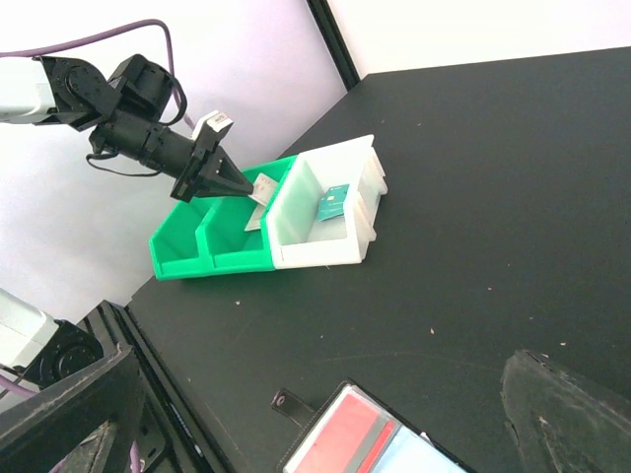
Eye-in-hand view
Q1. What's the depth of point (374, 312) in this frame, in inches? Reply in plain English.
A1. Looking through the camera, point (374, 312) is about 16.2 in away.

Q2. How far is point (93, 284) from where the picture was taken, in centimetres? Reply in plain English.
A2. Point (93, 284) sits 69.9 cm from the camera.

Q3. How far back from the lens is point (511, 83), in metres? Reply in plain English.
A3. Point (511, 83) is at a depth of 0.592 m.

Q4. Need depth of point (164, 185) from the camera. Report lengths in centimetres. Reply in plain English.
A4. The camera sees point (164, 185) at a depth of 73.1 cm.

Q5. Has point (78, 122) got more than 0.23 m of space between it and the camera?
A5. Yes.

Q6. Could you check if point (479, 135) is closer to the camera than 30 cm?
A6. No.

